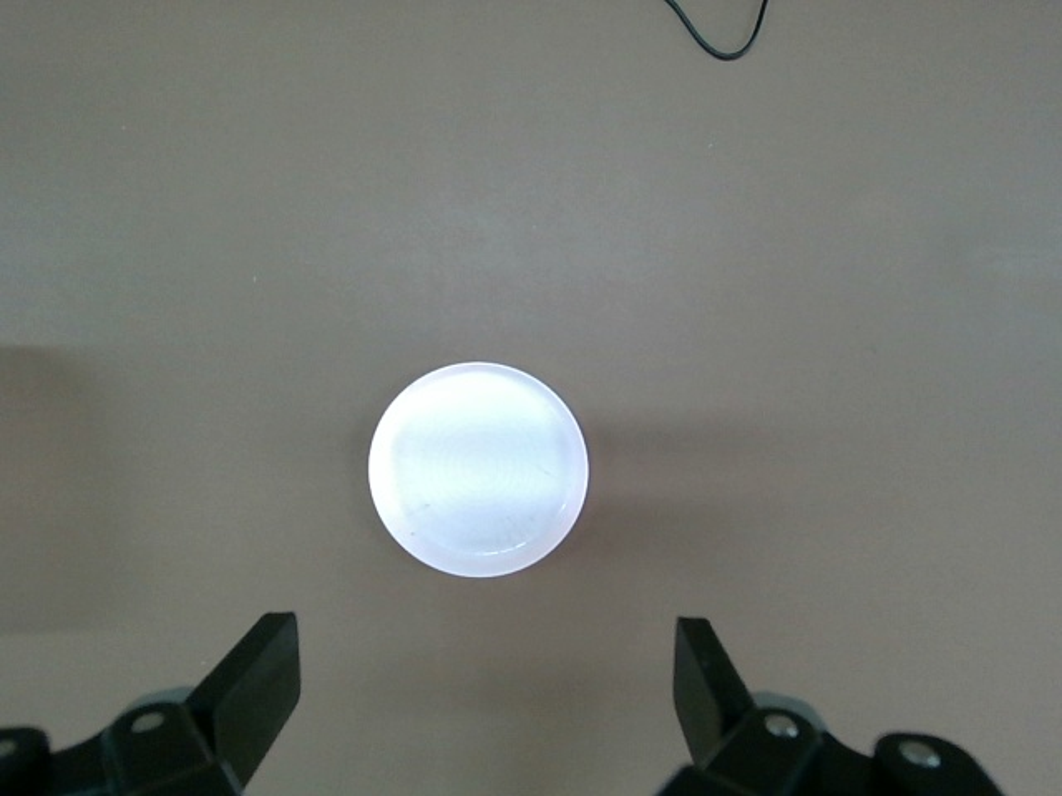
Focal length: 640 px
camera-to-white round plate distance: 0.557 meters
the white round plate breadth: 0.186 meters
